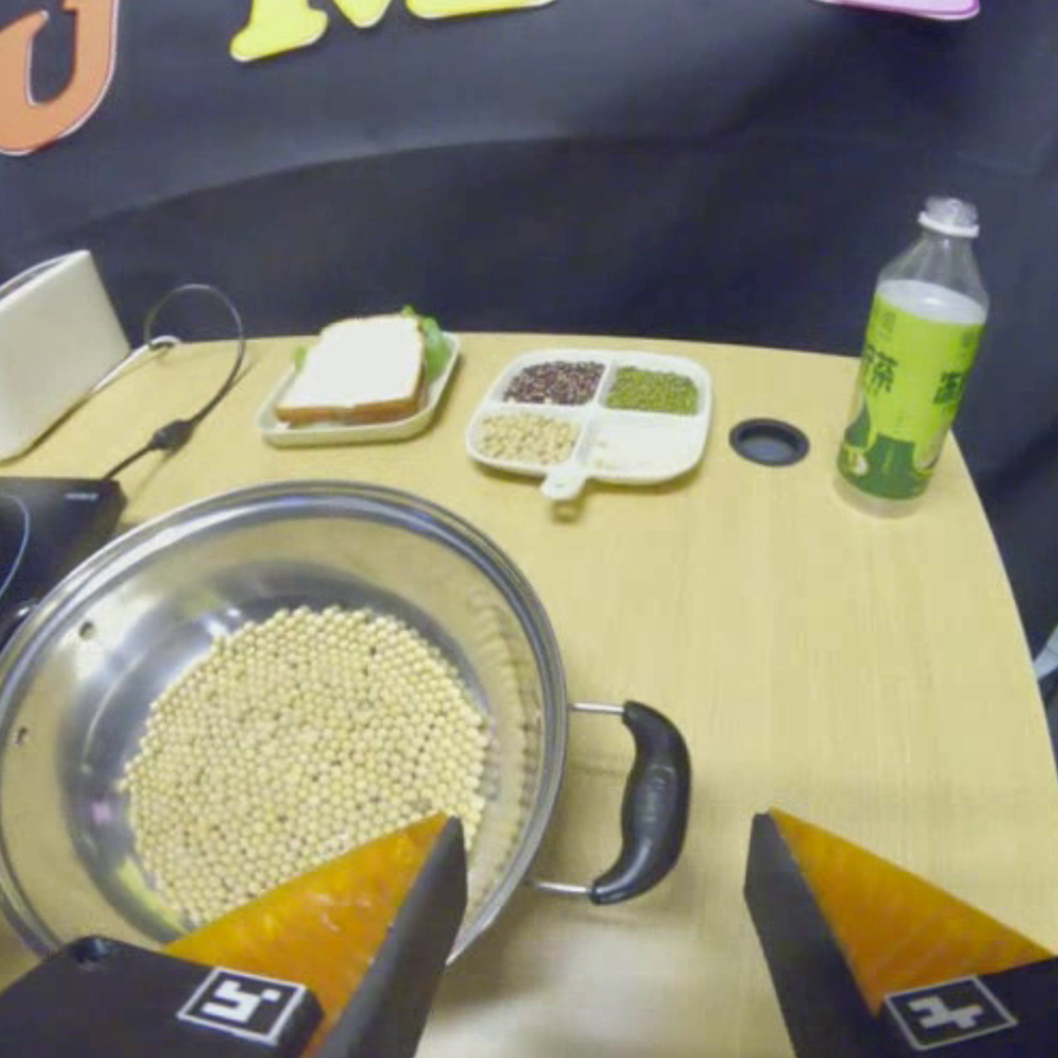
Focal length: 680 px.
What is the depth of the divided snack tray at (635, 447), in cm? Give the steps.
Actual size ≈ 17.0 cm
Edges: (469, 425), (710, 425)
Size in the image = 710 - 469 = 241 px
Depth = focal length * actual size / size in the image = 680 * 17.0 / 241 = 48.0 cm
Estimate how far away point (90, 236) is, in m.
0.596
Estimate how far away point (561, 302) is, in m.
0.673
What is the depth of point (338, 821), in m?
0.261
